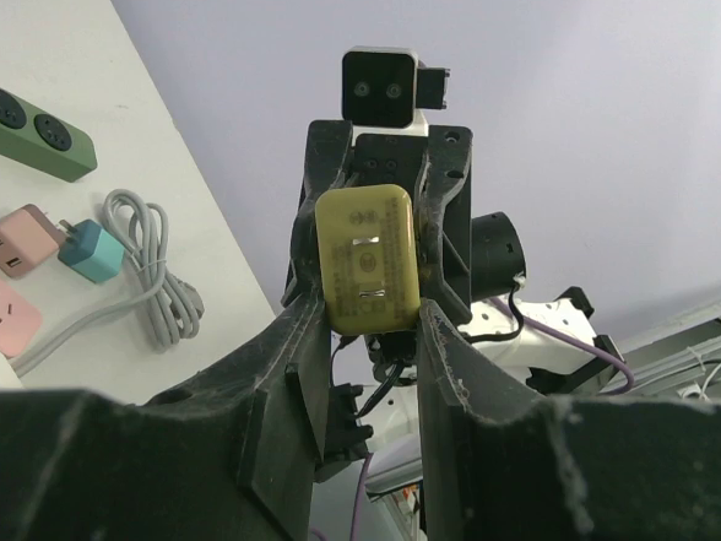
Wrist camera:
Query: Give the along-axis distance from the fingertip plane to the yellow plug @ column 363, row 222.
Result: 0.009 metres or so.
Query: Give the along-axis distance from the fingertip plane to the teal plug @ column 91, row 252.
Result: 0.179 metres or so.
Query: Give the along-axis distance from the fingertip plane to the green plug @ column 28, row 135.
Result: 0.246 metres or so.
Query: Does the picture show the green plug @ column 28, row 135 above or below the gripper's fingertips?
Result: In the picture, the green plug @ column 28, row 135 is above the gripper's fingertips.
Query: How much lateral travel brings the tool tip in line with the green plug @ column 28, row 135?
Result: It's 0.307 metres to the left.
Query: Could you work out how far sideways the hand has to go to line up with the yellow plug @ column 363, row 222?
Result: Looks like 0.003 metres to the left.
